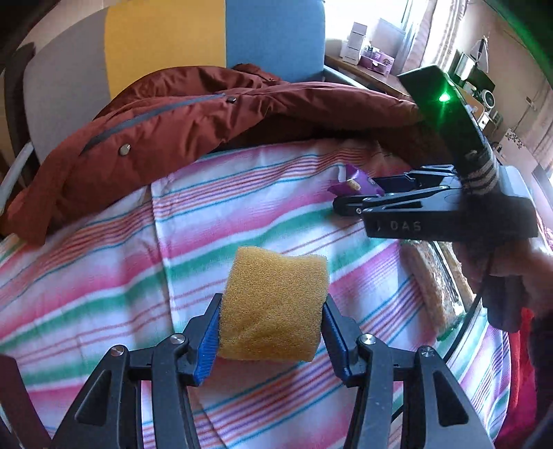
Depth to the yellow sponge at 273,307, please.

About 3.9 inches.

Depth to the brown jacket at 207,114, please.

About 6.9 inches.

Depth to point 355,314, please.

About 5.7 inches.

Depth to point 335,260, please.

About 6.6 inches.

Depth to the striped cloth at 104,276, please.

About 5.3 inches.

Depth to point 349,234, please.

About 7.2 inches.

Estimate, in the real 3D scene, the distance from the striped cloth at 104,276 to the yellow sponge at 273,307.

About 5.7 inches.

